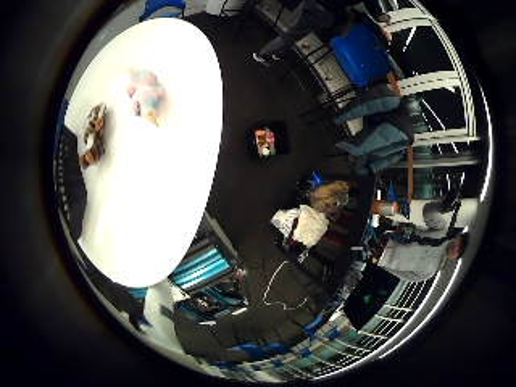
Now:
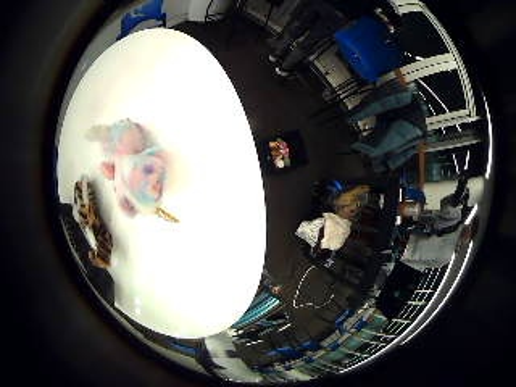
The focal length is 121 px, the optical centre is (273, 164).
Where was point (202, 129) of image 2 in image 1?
[191, 84]
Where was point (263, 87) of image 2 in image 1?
[261, 81]
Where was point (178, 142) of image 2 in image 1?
[174, 89]
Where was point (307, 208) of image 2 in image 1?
[285, 198]
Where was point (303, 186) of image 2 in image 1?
[285, 177]
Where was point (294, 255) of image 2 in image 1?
[268, 245]
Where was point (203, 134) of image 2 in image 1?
[191, 87]
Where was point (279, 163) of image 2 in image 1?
[264, 151]
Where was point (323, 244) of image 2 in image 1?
[296, 235]
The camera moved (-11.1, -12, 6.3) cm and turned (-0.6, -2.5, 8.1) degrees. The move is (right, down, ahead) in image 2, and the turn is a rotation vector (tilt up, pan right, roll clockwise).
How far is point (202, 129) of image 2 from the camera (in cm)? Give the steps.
Same point in image 1: (191, 84)
Lens distortion: too large to triangulate
Estimated depth ≈ 18.0 cm
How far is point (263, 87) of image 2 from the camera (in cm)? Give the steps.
Same point in image 1: (261, 81)
Lens distortion: too large to triangulate
Estimated depth ≈ 114.9 cm
